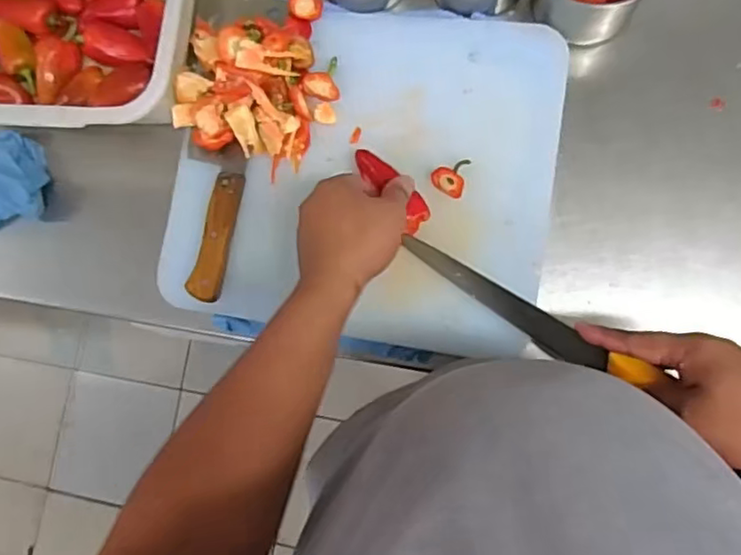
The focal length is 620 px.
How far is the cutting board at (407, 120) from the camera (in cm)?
64.1
